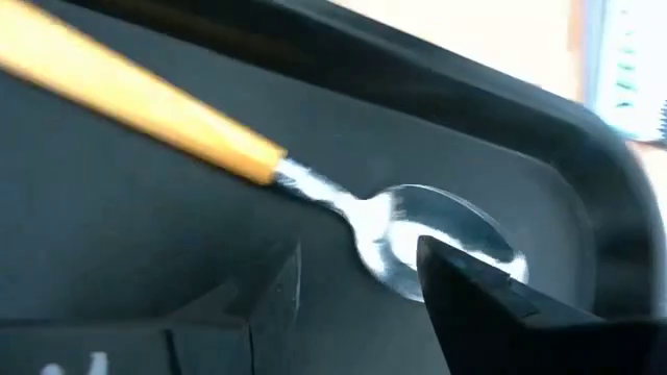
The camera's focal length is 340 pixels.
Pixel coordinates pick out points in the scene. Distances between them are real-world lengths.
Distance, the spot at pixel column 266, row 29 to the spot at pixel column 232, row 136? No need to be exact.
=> Roughly 38 mm.
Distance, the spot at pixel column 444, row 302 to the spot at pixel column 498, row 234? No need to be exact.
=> Roughly 71 mm.
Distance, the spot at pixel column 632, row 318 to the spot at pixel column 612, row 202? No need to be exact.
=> Roughly 53 mm.
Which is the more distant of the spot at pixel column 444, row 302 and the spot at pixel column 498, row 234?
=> The spot at pixel column 498, row 234.
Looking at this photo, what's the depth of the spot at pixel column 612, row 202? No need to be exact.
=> Roughly 158 mm.
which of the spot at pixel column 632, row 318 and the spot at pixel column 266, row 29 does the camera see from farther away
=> The spot at pixel column 632, row 318.
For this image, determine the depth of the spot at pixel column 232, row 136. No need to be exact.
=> Roughly 106 mm.
